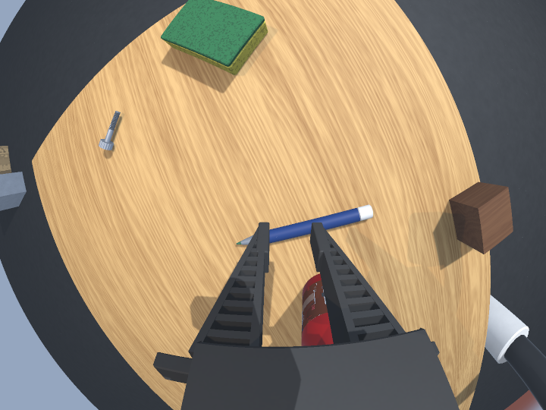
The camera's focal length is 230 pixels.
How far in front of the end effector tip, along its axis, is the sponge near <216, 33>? 11.2 cm
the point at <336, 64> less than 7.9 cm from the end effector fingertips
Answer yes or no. no
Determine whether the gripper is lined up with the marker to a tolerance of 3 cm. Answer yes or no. no
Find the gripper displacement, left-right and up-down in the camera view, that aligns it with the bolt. 21.1 cm left and 4.4 cm up
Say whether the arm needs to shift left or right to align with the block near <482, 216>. right
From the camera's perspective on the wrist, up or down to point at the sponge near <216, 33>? up
